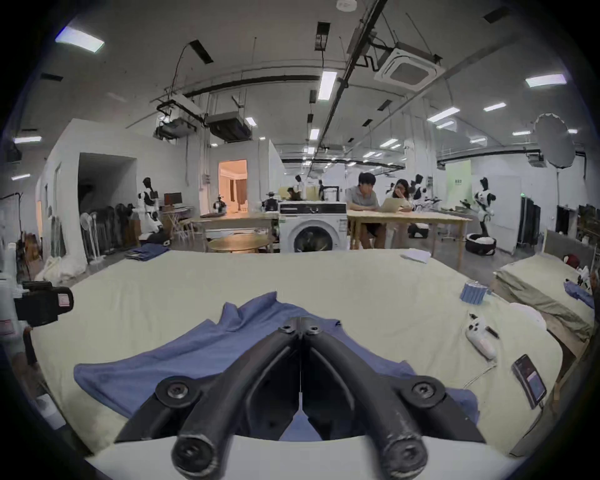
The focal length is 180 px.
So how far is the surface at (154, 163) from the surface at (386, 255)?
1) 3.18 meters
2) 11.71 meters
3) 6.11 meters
3)
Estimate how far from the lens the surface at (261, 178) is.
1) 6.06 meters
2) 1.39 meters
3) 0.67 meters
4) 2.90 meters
1)
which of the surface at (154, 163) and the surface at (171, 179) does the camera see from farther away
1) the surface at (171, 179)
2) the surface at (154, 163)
1)
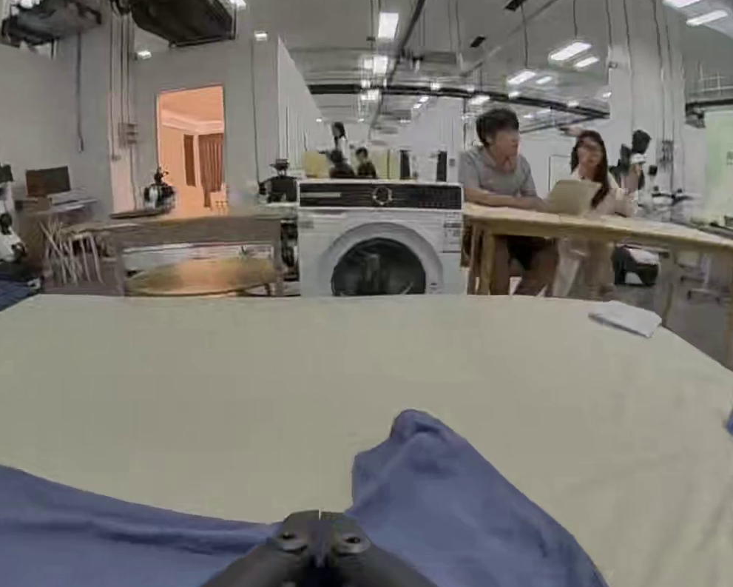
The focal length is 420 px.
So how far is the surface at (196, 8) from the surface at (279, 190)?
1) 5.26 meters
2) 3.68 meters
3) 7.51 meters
2)
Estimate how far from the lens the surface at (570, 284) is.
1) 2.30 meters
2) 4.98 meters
1)
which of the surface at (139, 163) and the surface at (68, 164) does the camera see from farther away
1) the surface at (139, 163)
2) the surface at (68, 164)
1)
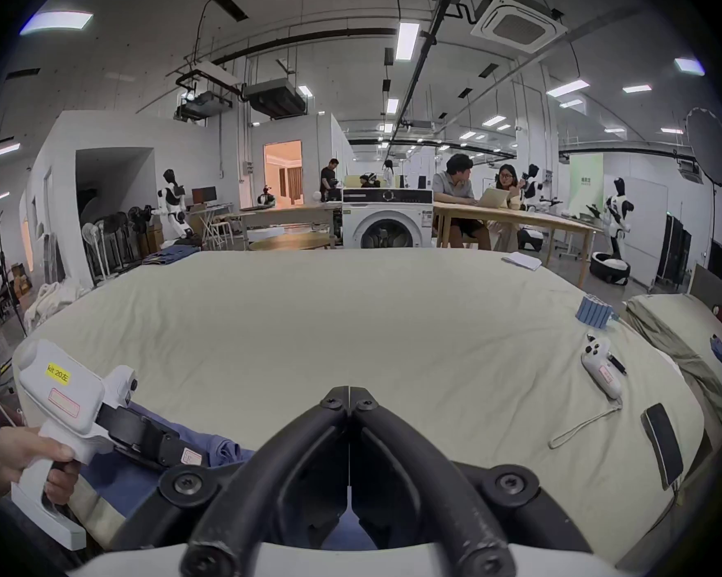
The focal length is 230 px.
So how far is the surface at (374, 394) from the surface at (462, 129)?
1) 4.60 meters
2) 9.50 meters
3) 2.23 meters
2)
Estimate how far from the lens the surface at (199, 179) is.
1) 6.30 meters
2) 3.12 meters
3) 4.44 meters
3)
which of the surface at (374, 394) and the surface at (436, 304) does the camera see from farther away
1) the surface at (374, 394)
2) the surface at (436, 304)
2)
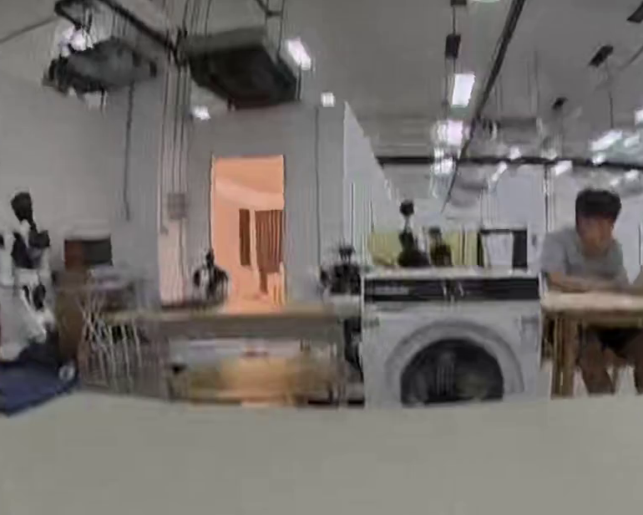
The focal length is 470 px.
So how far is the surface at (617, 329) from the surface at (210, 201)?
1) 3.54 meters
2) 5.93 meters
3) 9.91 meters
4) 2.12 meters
2)
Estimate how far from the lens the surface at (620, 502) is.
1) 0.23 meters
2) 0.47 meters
2)
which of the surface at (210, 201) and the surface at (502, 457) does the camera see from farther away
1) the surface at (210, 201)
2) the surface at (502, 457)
1)
